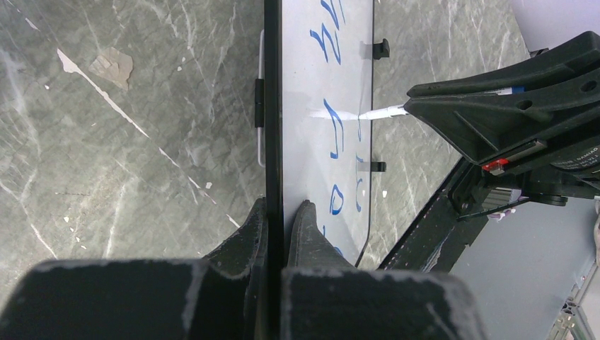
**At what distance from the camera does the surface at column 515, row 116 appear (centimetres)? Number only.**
22.0

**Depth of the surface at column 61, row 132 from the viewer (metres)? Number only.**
0.264

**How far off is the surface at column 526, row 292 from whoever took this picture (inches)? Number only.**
24.5

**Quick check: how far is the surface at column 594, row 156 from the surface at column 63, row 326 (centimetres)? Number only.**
30.6

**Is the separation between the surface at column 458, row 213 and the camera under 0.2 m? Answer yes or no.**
no

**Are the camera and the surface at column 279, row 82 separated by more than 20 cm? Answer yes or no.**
no

